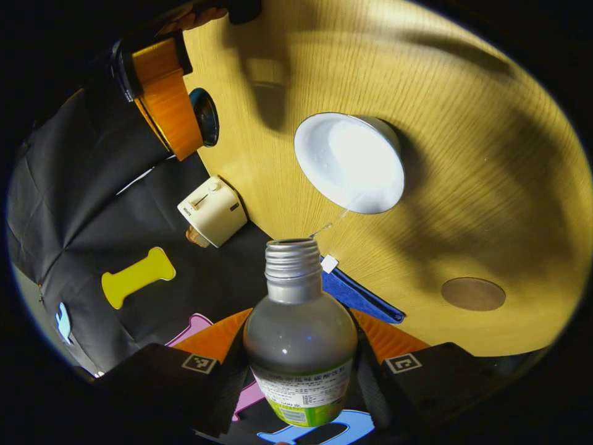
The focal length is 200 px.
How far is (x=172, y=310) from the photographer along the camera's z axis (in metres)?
0.32

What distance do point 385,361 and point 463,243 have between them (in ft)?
0.50

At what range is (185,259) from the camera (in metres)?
0.41

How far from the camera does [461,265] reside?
154 millimetres

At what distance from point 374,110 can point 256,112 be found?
0.504 ft

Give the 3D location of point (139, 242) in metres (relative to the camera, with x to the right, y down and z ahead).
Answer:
(-0.477, 0.066, 0.457)

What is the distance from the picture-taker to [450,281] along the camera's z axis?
0.586ft

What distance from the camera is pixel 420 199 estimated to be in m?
0.15

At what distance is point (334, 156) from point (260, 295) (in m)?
0.35

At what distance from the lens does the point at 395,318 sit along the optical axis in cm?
32.4

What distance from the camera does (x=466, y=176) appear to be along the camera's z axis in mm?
100

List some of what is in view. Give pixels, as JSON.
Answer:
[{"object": "water bottle", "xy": [299, 345]}]

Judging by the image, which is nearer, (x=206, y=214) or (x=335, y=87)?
(x=335, y=87)

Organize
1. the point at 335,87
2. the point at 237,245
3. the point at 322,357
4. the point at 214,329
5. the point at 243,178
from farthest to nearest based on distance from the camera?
the point at 237,245
the point at 243,178
the point at 335,87
the point at 214,329
the point at 322,357

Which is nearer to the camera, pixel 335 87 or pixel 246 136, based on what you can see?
pixel 335 87

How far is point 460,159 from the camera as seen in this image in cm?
9.5

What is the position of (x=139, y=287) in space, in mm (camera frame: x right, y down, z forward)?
(-371, 170, 333)

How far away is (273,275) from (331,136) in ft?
0.34
